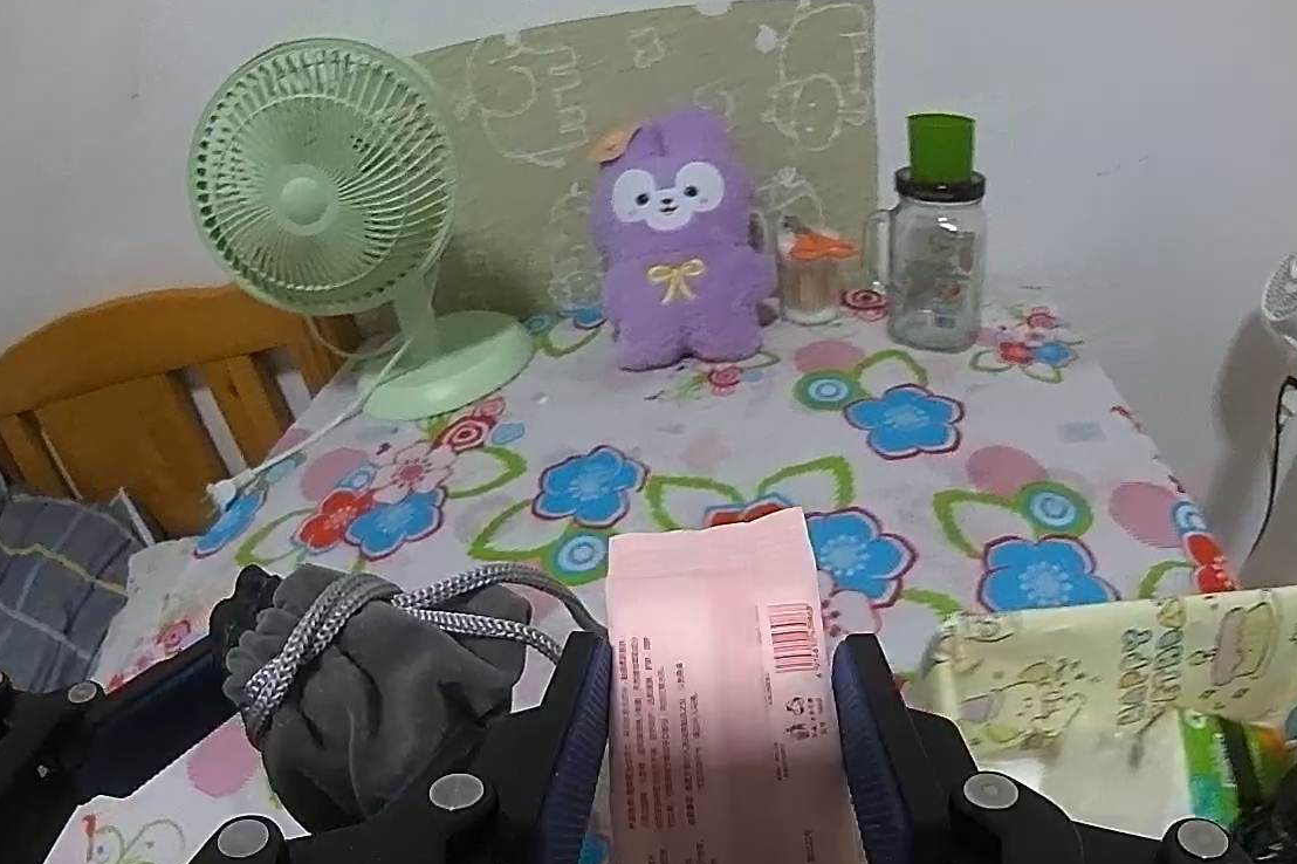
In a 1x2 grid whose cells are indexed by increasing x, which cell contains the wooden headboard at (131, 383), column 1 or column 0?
column 0
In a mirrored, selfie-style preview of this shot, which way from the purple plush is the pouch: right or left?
right
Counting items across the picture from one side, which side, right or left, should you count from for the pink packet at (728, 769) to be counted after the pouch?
left
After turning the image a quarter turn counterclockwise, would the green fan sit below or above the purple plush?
below
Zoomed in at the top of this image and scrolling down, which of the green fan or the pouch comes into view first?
the green fan
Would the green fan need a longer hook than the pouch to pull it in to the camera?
yes
